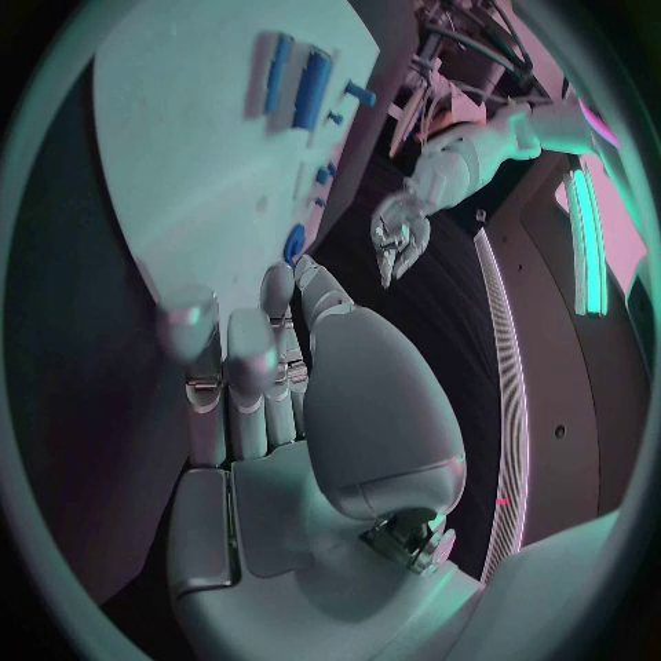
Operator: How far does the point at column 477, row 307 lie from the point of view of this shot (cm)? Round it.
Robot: 162cm
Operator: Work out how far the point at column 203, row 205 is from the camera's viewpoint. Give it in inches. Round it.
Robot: 5in
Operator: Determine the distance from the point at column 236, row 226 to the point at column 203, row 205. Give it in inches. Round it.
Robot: 2in
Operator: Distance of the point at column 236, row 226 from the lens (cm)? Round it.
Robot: 17cm
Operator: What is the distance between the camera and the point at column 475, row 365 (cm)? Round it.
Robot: 127cm
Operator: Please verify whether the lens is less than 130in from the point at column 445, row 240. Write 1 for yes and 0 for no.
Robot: 1
